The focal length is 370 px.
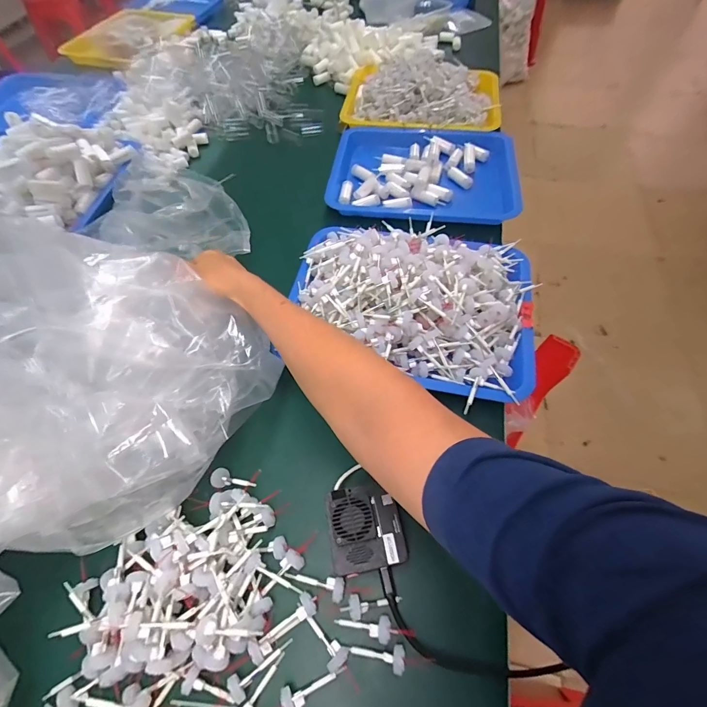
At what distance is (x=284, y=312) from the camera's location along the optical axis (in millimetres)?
352

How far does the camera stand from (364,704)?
320 mm

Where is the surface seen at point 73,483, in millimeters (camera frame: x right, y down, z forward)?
(-223, 103, 291)

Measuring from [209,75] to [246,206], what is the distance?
0.350 meters

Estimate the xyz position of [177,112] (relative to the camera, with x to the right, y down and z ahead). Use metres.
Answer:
(-0.397, -0.543, 0.825)

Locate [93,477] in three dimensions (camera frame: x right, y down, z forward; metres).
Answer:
(-0.213, 0.102, 0.299)

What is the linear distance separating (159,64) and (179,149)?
304 mm

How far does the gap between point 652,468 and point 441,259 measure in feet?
4.227

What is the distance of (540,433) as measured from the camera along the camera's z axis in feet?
4.221

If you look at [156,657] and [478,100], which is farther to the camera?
[478,100]

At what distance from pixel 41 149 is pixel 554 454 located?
1604 mm

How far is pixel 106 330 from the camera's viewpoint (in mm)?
327

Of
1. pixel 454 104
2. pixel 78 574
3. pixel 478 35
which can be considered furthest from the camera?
pixel 478 35

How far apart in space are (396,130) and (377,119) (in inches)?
2.37

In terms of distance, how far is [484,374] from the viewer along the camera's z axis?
0.436 metres

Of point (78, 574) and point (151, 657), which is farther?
point (78, 574)

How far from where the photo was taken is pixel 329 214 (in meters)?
0.667

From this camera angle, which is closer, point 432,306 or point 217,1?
point 432,306

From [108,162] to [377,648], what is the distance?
2.815 feet

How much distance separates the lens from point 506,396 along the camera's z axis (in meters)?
0.423

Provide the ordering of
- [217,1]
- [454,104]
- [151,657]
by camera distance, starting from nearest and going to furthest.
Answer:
[151,657], [454,104], [217,1]

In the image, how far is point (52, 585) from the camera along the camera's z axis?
34.4 centimetres

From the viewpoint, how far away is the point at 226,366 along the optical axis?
34.5 centimetres
